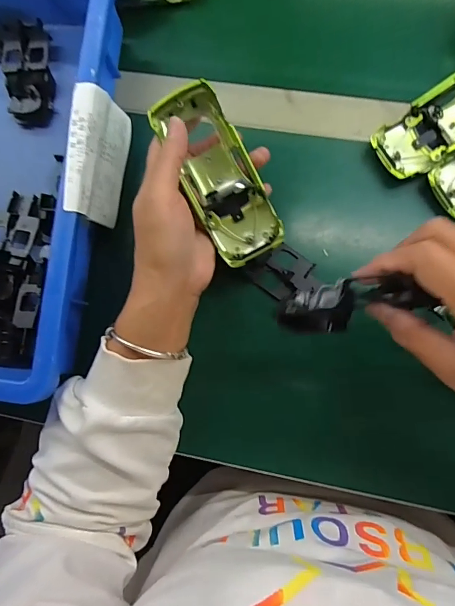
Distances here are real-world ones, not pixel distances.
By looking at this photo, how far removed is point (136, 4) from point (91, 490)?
1.408ft

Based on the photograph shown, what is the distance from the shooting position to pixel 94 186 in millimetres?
316

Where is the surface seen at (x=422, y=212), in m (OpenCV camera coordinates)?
(0.171, -0.080, 0.355)

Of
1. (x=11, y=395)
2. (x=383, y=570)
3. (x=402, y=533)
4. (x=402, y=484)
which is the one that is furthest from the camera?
(x=402, y=484)

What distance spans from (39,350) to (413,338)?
0.809 ft

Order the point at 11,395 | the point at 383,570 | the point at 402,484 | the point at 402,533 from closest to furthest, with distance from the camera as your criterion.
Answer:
the point at 383,570 < the point at 11,395 < the point at 402,533 < the point at 402,484

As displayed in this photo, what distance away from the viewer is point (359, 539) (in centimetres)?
30.0

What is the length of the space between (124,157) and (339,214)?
198mm

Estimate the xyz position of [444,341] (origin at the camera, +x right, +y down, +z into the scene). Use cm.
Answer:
(12.3, 2.2, 23.0)

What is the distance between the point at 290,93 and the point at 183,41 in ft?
0.447

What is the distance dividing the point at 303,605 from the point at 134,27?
1.576 feet

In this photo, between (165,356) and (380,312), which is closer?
(380,312)

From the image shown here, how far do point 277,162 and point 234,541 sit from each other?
12.50 inches

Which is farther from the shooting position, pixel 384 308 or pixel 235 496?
pixel 235 496

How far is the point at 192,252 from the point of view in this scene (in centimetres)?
28.8

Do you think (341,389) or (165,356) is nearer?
(165,356)

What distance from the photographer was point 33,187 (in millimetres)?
366

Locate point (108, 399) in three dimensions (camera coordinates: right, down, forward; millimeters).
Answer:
(-84, 68, 284)

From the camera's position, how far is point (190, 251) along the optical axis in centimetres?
28.4

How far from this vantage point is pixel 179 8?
395 mm

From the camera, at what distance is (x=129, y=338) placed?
27.9 centimetres

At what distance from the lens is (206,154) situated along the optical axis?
0.322 meters

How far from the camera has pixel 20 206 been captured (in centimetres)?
35.8
